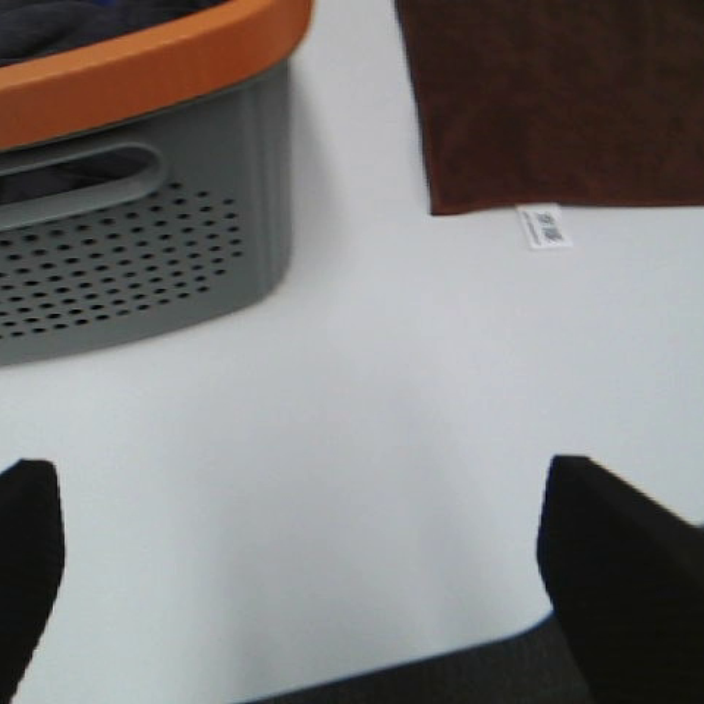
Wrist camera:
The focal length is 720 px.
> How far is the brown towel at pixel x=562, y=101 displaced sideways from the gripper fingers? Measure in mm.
right: 178
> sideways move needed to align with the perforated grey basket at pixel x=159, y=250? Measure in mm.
left: 61
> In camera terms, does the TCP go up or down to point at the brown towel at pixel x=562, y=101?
up
